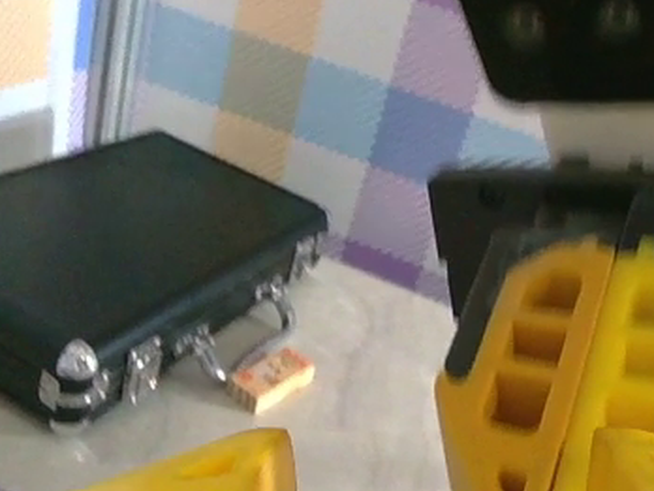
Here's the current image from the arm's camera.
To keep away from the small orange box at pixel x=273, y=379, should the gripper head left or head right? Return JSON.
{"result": "right"}
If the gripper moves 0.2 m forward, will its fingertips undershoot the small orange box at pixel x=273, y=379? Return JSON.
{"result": true}
